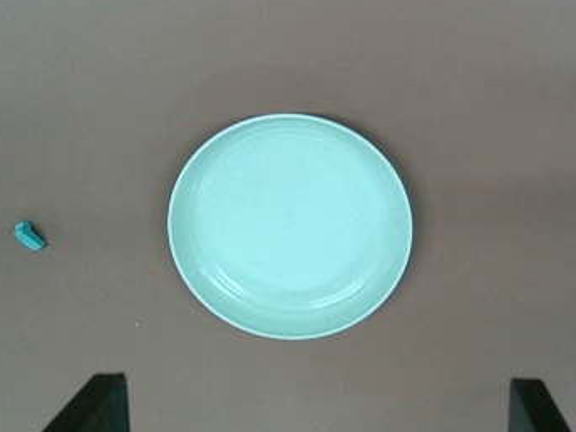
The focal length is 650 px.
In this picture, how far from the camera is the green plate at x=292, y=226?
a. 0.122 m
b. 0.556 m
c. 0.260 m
b
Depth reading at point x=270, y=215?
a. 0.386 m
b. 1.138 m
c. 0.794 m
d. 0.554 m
d
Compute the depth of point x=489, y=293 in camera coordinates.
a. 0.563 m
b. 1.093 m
a
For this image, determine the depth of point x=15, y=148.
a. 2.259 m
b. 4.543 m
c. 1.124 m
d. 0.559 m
d
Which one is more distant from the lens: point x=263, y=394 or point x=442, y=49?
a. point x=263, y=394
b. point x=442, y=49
a
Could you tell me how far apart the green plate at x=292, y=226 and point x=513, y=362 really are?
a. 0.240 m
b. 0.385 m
a
